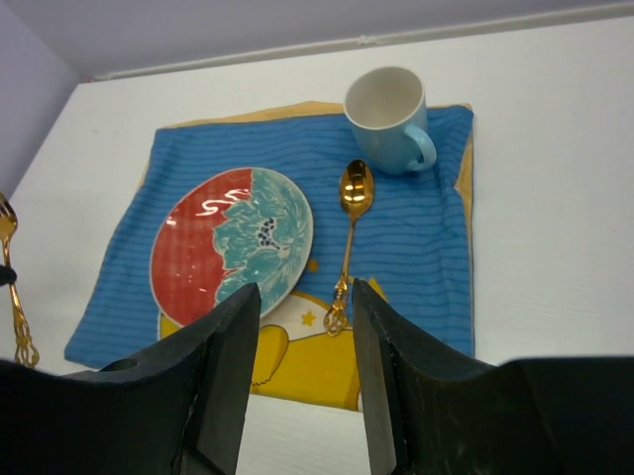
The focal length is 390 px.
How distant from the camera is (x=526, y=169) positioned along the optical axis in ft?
1.358

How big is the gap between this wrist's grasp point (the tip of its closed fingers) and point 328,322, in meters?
0.267

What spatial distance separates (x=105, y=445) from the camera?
0.048 metres

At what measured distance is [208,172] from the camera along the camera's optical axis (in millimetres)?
550

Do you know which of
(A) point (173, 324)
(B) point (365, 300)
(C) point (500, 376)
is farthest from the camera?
(A) point (173, 324)

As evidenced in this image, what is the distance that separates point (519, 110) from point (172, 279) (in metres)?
0.457

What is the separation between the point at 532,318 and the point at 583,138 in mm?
209

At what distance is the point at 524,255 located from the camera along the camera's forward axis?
376 mm

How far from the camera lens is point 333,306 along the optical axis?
1.355 ft

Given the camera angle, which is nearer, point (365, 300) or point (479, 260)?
point (365, 300)

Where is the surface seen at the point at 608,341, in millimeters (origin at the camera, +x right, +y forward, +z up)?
(243, 324, -85)

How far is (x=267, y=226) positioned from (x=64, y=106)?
2.035 ft

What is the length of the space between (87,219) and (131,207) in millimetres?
108

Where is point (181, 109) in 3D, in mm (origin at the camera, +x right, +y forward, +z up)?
(-229, 651, 219)

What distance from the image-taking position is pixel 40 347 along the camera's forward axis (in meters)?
0.514

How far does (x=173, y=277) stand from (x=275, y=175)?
17.7 cm

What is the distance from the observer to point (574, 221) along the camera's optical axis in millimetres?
376

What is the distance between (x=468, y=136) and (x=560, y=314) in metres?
0.212

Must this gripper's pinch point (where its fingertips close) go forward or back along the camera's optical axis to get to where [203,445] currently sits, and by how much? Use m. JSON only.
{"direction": "back", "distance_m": 0.075}

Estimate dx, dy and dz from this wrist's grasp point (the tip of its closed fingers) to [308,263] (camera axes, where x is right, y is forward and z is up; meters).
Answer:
(-0.006, 0.293, -0.007)

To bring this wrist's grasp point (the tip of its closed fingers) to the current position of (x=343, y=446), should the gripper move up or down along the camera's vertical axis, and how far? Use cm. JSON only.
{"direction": "down", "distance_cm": 16.7}

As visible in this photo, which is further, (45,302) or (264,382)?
(45,302)

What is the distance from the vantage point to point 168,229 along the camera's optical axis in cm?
50.7

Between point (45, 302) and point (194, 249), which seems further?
point (45, 302)

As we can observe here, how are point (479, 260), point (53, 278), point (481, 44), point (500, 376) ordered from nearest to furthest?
point (500, 376) < point (479, 260) < point (481, 44) < point (53, 278)

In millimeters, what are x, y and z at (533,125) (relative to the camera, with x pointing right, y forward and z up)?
(241, 435, 129)

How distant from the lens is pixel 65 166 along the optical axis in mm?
681
